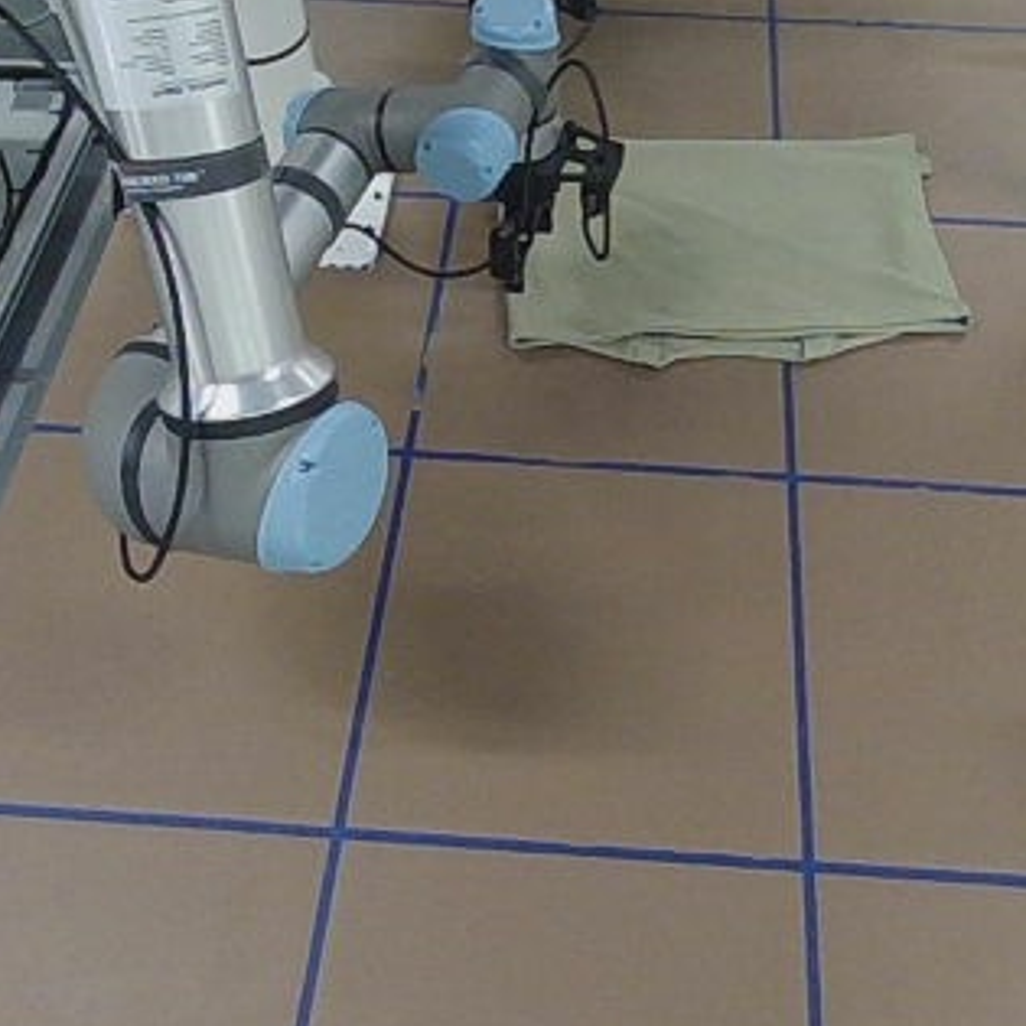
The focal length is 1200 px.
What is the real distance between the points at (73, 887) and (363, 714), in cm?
27.3
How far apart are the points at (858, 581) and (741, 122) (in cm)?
70.0
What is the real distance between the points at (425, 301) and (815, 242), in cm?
46.7
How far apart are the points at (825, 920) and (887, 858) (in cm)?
7.7
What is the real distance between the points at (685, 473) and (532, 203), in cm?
31.4
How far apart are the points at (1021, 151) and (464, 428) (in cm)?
82.3
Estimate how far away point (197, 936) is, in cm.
97.5
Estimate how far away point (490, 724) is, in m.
1.081
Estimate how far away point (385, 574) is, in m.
1.168
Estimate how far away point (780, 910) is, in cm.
98.6
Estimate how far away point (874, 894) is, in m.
0.996
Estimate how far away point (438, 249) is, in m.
1.427
